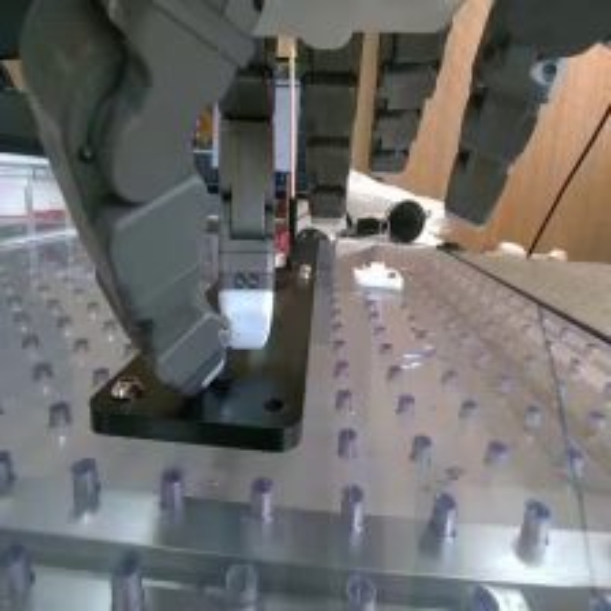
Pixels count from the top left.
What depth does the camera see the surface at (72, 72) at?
Approximately 6.1 cm

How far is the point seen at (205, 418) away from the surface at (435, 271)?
Approximately 32.6 cm

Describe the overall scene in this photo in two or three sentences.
A grey robotic hand with jointed fingers reaches down over a flat black plate with rounded corners. The plate is on a shiny surface covered in rows of small pegs or holes. Wood-toned panelling and some blurry clutter are visible in the background.

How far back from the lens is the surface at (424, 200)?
Approximately 127.5 cm

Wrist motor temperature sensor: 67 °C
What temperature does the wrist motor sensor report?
67 °C

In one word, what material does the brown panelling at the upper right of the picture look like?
Wood

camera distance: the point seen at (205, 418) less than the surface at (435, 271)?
Yes

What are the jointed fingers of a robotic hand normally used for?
Gripping and handling objects

